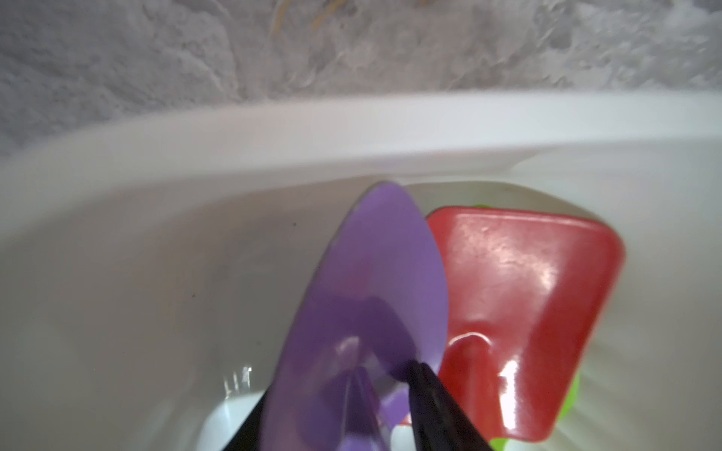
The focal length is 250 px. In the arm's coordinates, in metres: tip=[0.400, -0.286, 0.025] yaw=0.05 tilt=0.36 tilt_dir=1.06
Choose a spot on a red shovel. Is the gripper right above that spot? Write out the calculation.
Red shovel: pixel (532, 268)
Spot straight below the gripper: (350, 359)
Offset right in the picture ~ 0.062 m
Offset up in the picture ~ 0.038 m
Picture right, in the arm's axes = (cos(yaw), sin(yaw)) = (cos(0.05), sin(0.05)) = (0.999, 0.050)
Picture up, in the arm's axes = (-sin(yaw), cos(yaw)) = (-0.050, 0.999)
Move = offset right * picture right + offset up * picture up = 0.062 * (0.999, 0.050) + 0.038 * (-0.050, 0.999) = (0.060, 0.041) m
Goal = tip + move = (0.400, -0.286) + (0.060, 0.041) = (0.460, -0.245) m
Length of the move = sqrt(0.060**2 + 0.041**2) = 0.073 m
Lined up (within 0.02 m)? 0.073 >= 0.02, so no
